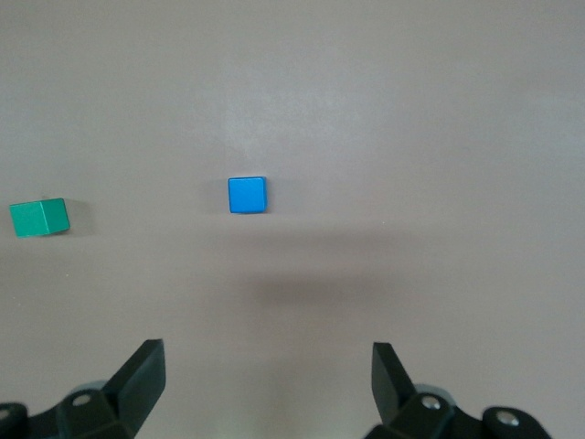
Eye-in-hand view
Q1. For the fingers to point straight at the blue block @ [247, 191], how much horizontal and vertical travel is needed? Report lengths in metres.
A1. left: 0.054 m, then up: 0.061 m

Q2. How much reach is still needed along the approach axis to get level with the blue block @ [247, 191]? Report lengths in metres.
A2. about 0.352 m

